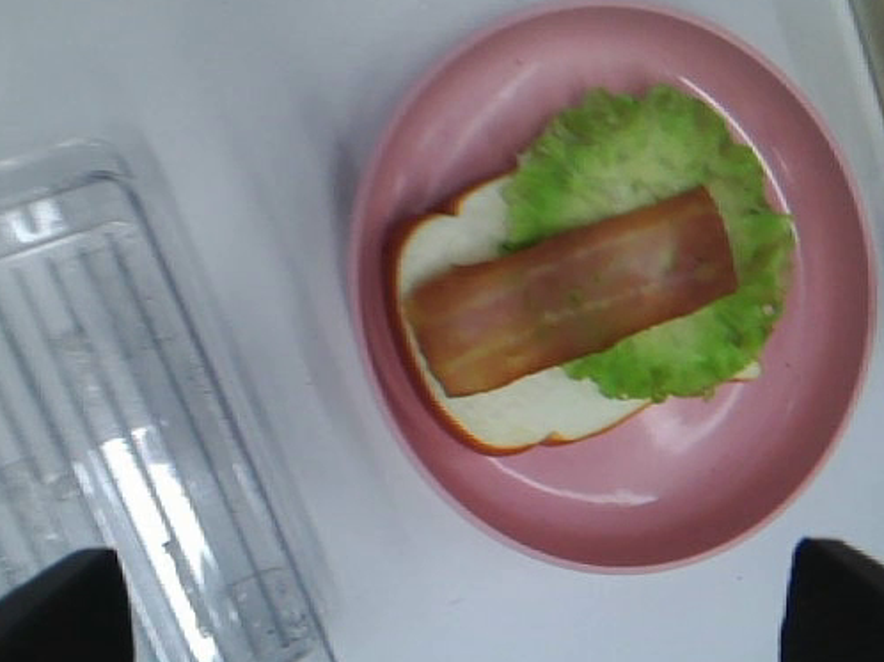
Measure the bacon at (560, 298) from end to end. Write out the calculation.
True size ≈ 12.4 cm
Edge pixels: (419, 346), (727, 243)
Apparent size = √((727 − 419)² + (346 − 243)²) = 325 px
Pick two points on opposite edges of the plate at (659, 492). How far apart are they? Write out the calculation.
True size ≈ 20.5 cm
Edge pixels: (352, 286), (872, 286)
Apparent size = 872 − 352 = 520 px
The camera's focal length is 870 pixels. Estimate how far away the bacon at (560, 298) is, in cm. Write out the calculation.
Depth = focal length × true size / apparent size = 870 × 12.4 / 325 = 33.2 cm
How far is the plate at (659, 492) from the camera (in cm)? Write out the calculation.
Depth = focal length × true size / apparent size = 870 × 20.5 / 520 = 34.3 cm
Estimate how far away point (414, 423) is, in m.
0.326
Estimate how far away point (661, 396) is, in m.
0.333
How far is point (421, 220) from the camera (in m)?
0.317
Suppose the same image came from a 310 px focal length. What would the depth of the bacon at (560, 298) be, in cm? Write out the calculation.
Depth = focal length × true size / apparent size = 310 × 12.4 / 325 = 11.8 cm
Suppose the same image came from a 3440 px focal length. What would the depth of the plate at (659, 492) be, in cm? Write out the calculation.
Depth = focal length × true size / apparent size = 3440 × 20.5 / 520 = 135.6 cm
